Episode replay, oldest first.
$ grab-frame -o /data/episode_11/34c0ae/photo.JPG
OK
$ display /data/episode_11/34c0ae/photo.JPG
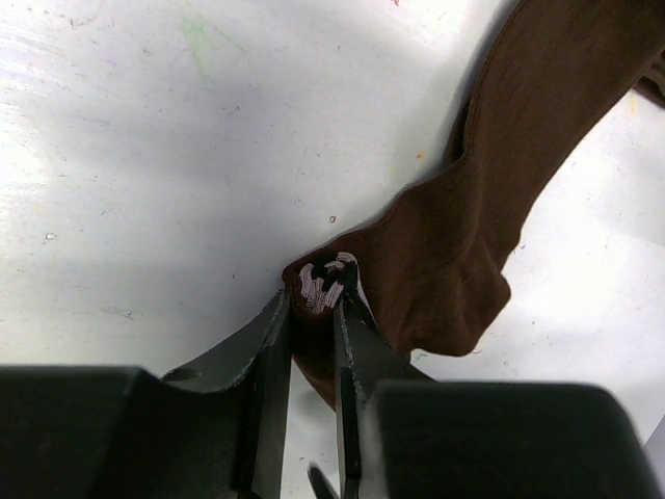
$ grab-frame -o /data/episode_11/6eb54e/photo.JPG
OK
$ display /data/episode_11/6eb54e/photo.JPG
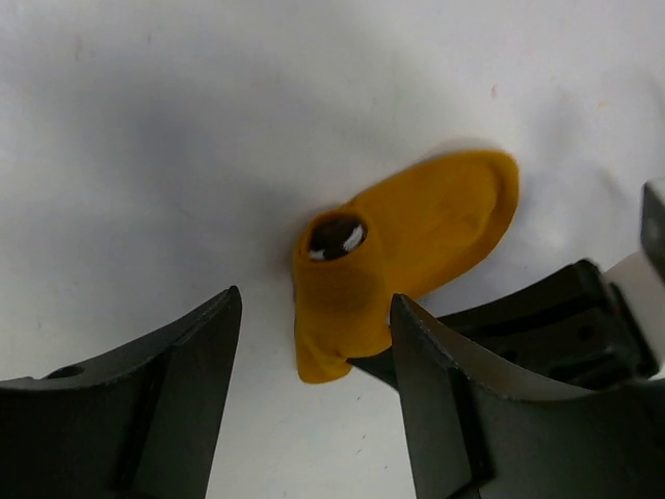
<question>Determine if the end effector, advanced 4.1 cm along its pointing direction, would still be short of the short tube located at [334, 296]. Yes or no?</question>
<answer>no</answer>
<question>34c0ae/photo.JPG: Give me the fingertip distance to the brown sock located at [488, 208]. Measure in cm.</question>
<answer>about 9.4 cm</answer>
